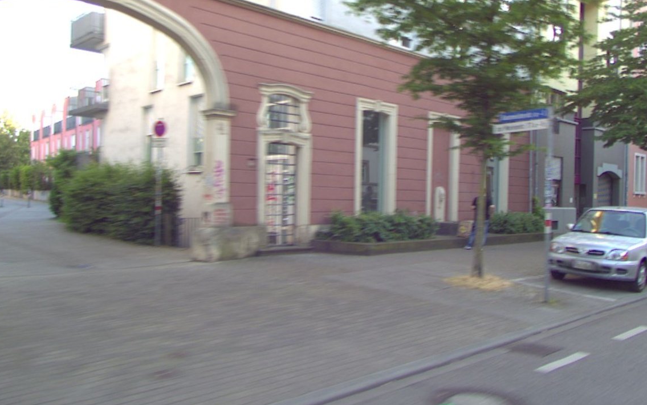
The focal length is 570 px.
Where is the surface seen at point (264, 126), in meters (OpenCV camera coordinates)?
(-1.66, -2.02, 15.52)

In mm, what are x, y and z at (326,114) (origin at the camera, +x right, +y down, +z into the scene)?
(66, -2120, 14155)

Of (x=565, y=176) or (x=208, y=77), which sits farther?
(x=565, y=176)

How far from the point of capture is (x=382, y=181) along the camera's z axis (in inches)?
641

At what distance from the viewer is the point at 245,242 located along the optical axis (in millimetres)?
12066

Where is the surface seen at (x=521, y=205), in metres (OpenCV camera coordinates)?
(7.22, 0.09, 21.43)

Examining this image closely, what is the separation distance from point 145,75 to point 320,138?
8.59 m

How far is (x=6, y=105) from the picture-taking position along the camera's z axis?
6987cm

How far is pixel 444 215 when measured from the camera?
1807 centimetres

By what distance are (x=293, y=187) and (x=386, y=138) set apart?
3543 mm

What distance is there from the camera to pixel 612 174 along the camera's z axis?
29.3 metres

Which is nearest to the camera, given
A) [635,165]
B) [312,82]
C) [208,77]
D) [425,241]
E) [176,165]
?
[208,77]

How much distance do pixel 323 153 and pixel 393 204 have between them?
3011 mm

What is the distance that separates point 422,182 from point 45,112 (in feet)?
180

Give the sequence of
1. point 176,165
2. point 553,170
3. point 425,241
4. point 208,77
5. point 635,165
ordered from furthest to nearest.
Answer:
1. point 635,165
2. point 553,170
3. point 176,165
4. point 425,241
5. point 208,77

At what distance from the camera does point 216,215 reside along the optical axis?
11778 millimetres

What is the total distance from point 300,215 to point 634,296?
22.9 feet

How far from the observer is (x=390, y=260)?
1229cm

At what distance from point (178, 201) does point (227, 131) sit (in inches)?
151

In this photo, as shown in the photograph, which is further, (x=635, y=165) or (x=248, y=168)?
(x=635, y=165)

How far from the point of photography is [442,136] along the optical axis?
1799cm

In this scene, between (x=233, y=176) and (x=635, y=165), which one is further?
(x=635, y=165)

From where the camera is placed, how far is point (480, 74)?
392 inches
